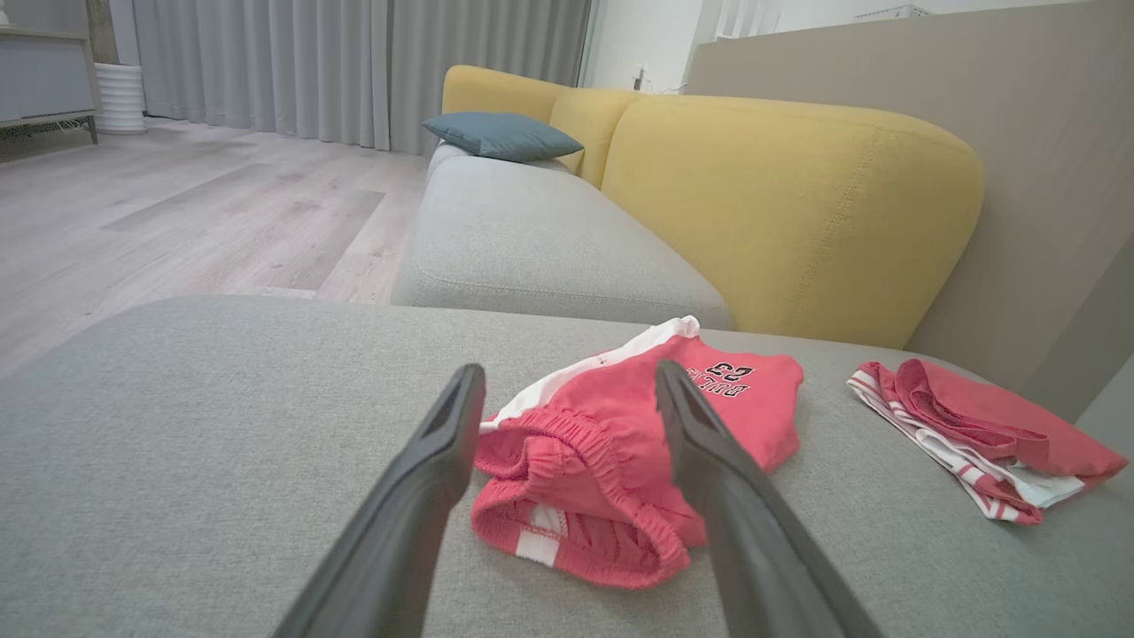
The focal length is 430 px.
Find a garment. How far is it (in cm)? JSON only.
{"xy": [580, 508], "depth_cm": 22.0}
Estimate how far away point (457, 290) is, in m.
0.618
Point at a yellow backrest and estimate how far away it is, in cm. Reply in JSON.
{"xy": [809, 198], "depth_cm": 67.1}
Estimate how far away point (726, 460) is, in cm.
7.4
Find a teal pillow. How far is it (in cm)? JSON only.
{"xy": [501, 136], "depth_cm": 161.9}
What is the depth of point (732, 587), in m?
0.066
